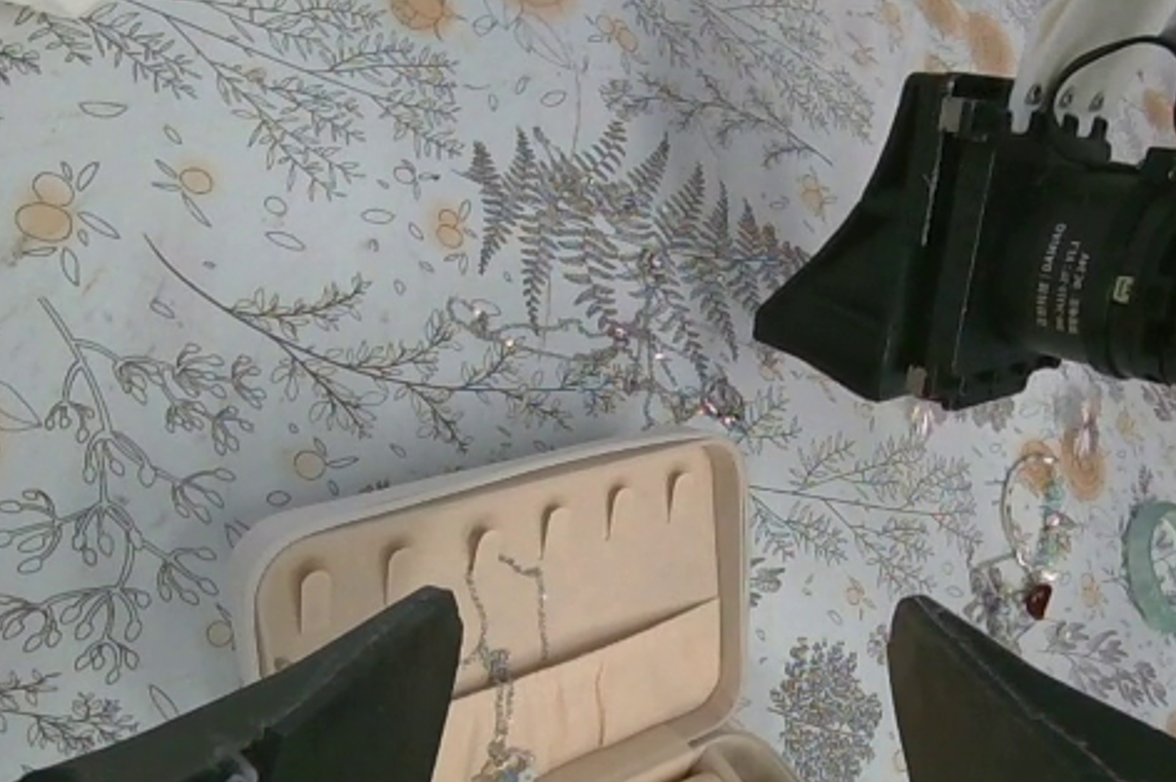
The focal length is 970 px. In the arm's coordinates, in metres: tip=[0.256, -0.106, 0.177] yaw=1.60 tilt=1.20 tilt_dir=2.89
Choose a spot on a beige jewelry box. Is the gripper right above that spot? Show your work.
Beige jewelry box: at (594, 561)
Going straight down, the gripper lands at: (340, 666)
Gap right in the image: about 0.064 m
Gap up in the image: about 0.032 m
Image right, in the arm's axes = (cos(yaw), sin(yaw)) = (cos(1.60), sin(1.60)) = (-0.029, 1.000)
Image up, in the arm's axes = (-sin(yaw), cos(yaw)) = (-1.000, -0.029)
Move = gap right * image right + gap up * image up = 0.064 * (-0.029, 1.000) + 0.032 * (-1.000, -0.029) = (-0.034, 0.063) m
Goal = tip + move = (0.256, -0.106) + (-0.034, 0.063) = (0.222, -0.043) m
Length of the move = sqrt((-0.034)^2 + 0.063^2) = 0.072 m
Lined up (within 0.02 m)? 0.072 >= 0.02, so no
